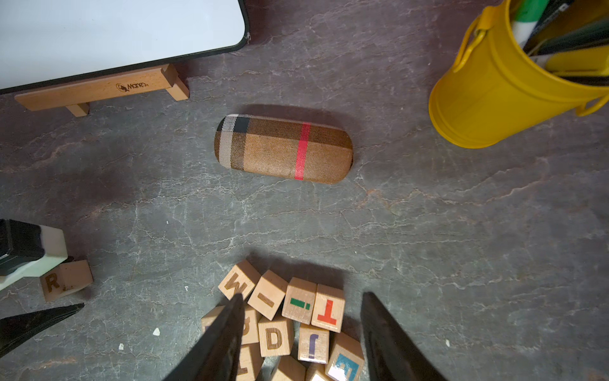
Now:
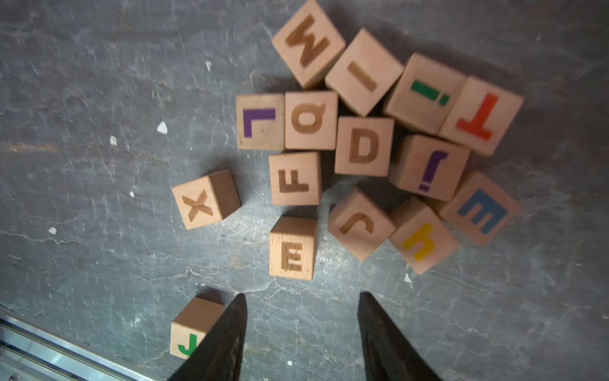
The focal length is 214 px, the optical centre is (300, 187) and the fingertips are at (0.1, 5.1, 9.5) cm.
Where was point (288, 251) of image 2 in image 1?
out of view
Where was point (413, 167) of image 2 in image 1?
[302, 346]
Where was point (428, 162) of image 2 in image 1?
[309, 341]
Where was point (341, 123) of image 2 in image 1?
[259, 326]
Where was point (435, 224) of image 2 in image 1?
out of view
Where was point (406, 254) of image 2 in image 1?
out of view
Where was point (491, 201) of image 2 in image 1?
[348, 360]
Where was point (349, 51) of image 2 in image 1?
[257, 288]
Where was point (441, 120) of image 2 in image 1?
[309, 317]
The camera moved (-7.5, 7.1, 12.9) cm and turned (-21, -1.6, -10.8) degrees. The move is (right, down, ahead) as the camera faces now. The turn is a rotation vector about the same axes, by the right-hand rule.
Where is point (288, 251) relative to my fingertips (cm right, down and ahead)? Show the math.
In image 1: out of view, so can't triangulate
Estimated depth ≈ 14.2 cm
Right of the camera ≈ -0.9 cm
Down from the camera ≈ 4.0 cm
From the fingertips = (right, down, depth) - fingertips = (-0.9, 4.0, 14.2) - (0.1, 5.1, 9.5) = (-1.0, -1.1, 4.7) cm
If I closed now, would that point be between the fingertips? no
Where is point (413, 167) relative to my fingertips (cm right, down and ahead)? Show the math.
In image 1: (302, 346)
Lens distortion: small
Without the rotation = (302, 346) rotated by (21, 1.6, 10.8) degrees = (289, 246)
Shift in x = 289 - 413 = -124 px
Pixels from centre = 289 - 300 = -11 px
Depth = (focal length × move right - pixels from centre × move ahead) / shift = (214 × (-7.5) - (-11) × 12.9) / (-124) = (-1605 - (-141.9)) / (-124) = -1463.1 / (-124) = 11.8 cm
Right of the camera = (x - centre x) × depth / focal length = (413 - 300) × 11.8 / 214 = 6.2 cm
Down from the camera = (y - centre y) × depth / focal length = (167 - 187) × 11.8 / 214 = -1.1 cm
From the fingertips = (right, down, depth) - fingertips = (6.2, -1.1, 11.8) - (0.1, 5.1, 9.5) = (6.1, -6.2, 2.3) cm
If I closed now, would that point be between the fingertips? no
